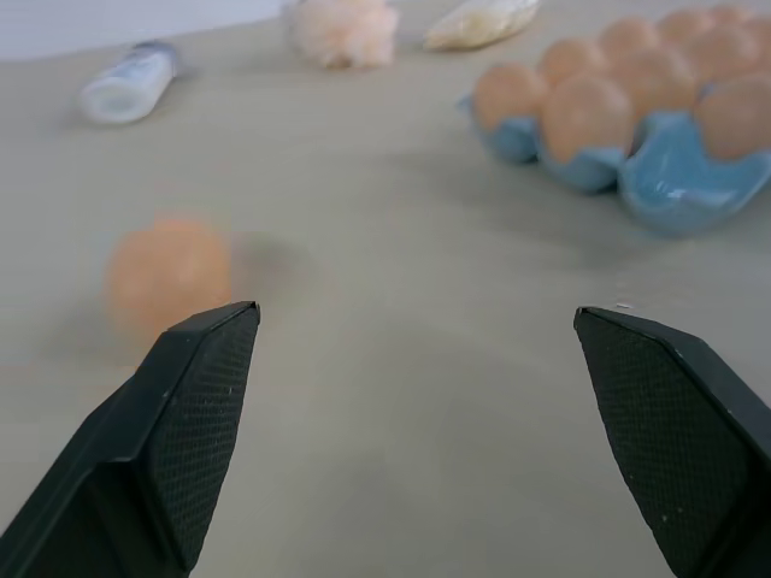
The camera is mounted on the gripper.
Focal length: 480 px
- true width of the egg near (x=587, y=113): 4.3 centimeters
